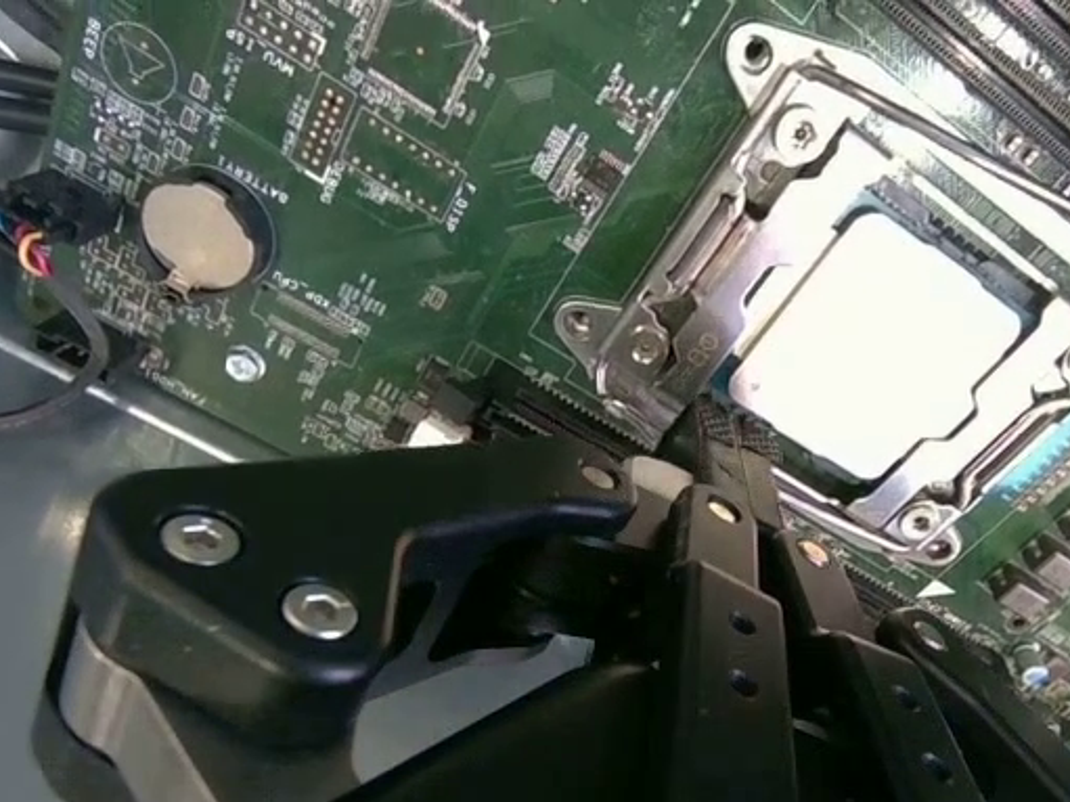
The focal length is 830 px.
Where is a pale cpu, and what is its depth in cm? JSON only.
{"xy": [882, 338], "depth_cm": 15.0}
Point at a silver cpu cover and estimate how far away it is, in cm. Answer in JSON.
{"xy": [756, 176], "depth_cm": 13.9}
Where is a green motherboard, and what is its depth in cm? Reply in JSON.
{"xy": [413, 210], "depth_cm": 14.9}
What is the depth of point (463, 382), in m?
0.155
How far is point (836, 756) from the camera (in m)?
0.090
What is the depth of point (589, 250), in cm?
15.2
